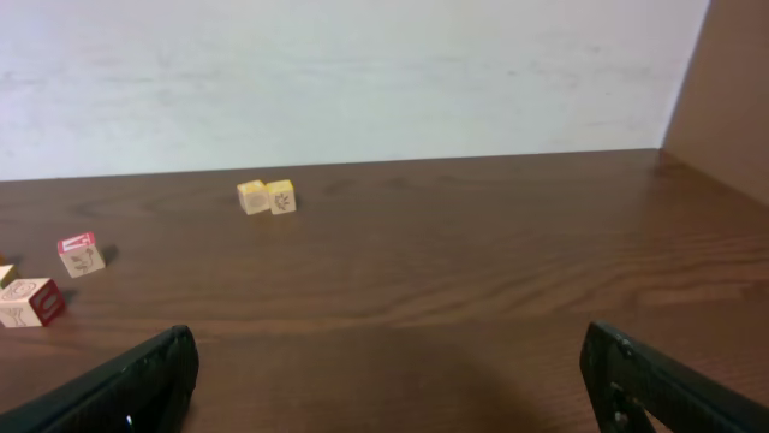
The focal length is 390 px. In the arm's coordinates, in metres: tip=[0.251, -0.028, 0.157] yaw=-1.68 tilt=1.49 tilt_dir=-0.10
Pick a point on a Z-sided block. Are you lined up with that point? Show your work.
Z-sided block: at (30, 298)
Going straight down, the gripper lands: below the picture
Gap right in the picture: about -0.293 m
Gap up in the picture: about 0.174 m
Picture right, in the arm's axes = (cos(yaw), sin(yaw)) = (cos(-1.68), sin(-1.68)) = (-0.109, -0.994)
Picture up, in the arm's axes = (-sin(yaw), cos(yaw)) = (0.994, -0.109)
Move = gap right * picture right + gap up * picture up = -0.293 * (-0.109, -0.994) + 0.174 * (0.994, -0.109) = (0.205, 0.272) m
New position = tip + move = (0.251, -0.028) + (0.205, 0.272) = (0.456, 0.244) m
Distance to move = sqrt(0.205^2 + 0.272^2) = 0.341 m
Lined up (within 0.02 m)? 0.341 >= 0.02, so no
